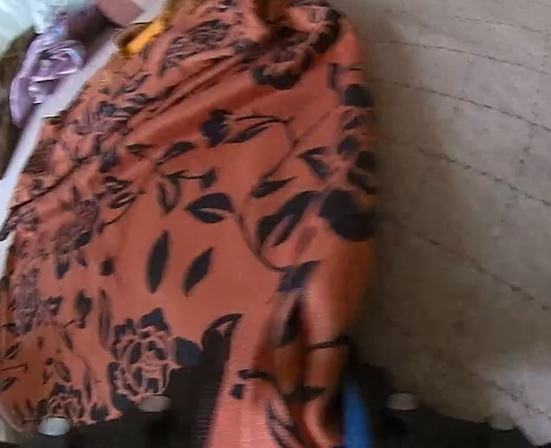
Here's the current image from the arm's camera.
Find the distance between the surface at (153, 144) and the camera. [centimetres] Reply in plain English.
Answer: The estimated depth of the surface at (153, 144) from the camera is 21.3 centimetres.
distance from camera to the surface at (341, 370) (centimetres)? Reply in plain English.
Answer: Along the camera's viewing axis, the surface at (341, 370) is 9.3 centimetres out.
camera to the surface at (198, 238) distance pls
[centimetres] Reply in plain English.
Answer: The surface at (198, 238) lies at roughly 16.6 centimetres from the camera.
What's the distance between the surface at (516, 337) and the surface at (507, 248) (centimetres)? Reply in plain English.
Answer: The segment joining the surface at (516, 337) and the surface at (507, 248) has a length of 3.2 centimetres.
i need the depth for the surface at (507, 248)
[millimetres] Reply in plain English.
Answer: The surface at (507, 248) appears at a camera distance of 101 millimetres.
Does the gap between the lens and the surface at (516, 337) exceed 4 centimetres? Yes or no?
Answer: yes
